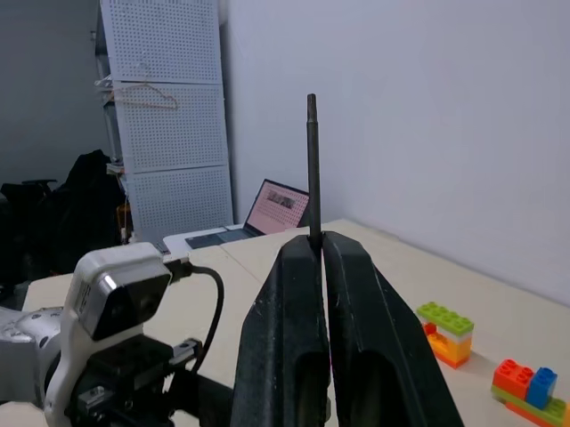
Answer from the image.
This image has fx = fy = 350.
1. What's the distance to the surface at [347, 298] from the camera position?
The camera is 6.8 centimeters from the surface at [347, 298].
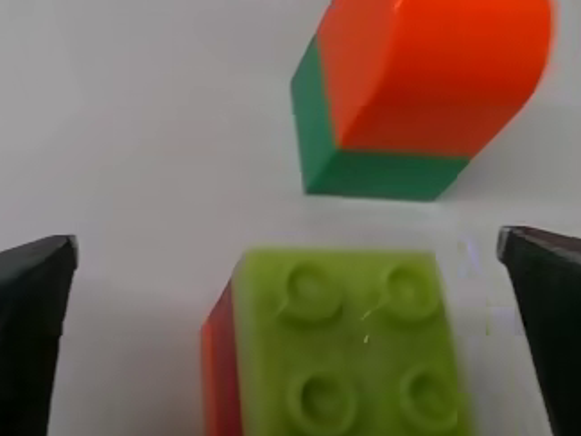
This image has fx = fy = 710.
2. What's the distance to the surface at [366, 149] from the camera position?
The camera is 15.3 centimeters from the surface at [366, 149].
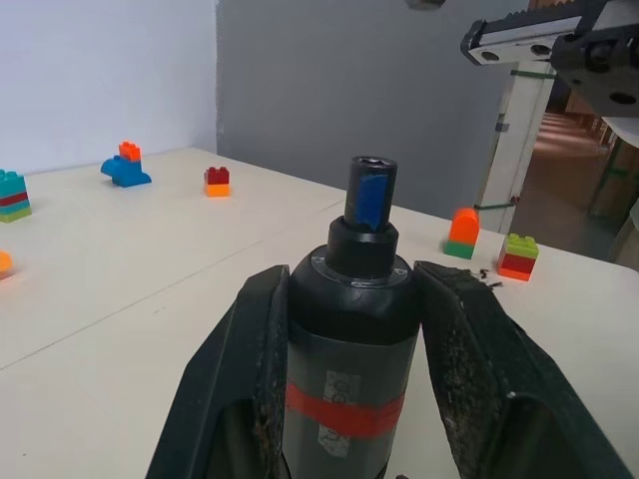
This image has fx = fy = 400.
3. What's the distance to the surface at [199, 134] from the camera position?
The camera is 92.1 centimeters from the surface at [199, 134].
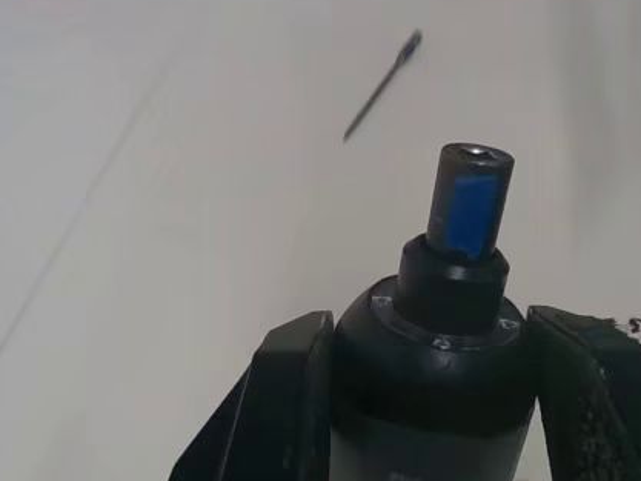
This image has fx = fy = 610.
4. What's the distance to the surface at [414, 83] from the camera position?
The camera is 35.6 centimeters from the surface at [414, 83].
